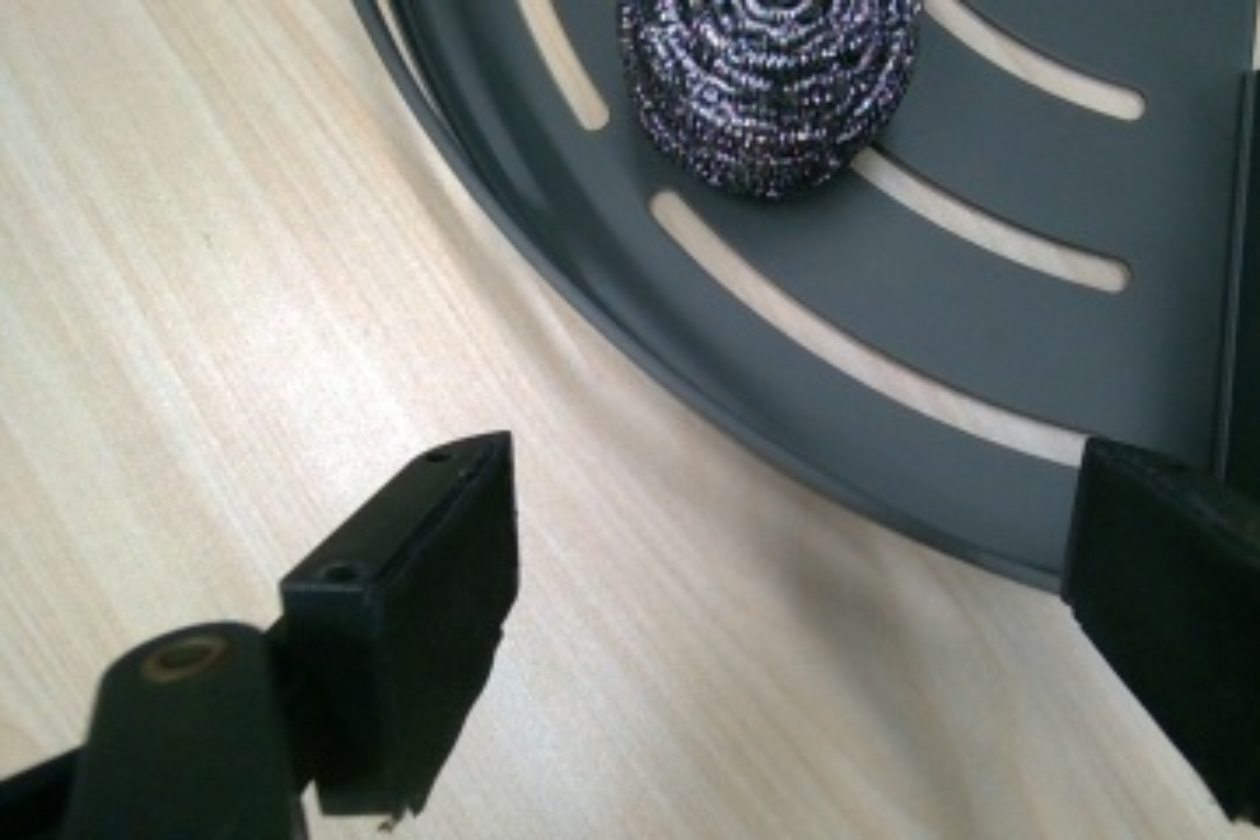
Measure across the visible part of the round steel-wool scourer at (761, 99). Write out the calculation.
Physical span: about 5.4 cm
Opposite edges: (635, 99), (901, 99)
Span in pixels = 901 - 635 = 266 px
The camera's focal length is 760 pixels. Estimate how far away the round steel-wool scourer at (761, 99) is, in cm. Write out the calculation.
Depth = focal length * physical span / span in pixels = 760 * 5.4 / 266 = 15.4 cm
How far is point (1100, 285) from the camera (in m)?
0.172
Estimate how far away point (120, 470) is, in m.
0.178
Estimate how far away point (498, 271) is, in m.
0.178
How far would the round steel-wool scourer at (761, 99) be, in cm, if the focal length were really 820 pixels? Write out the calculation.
Depth = focal length * physical span / span in pixels = 820 * 5.4 / 266 = 16.6 cm
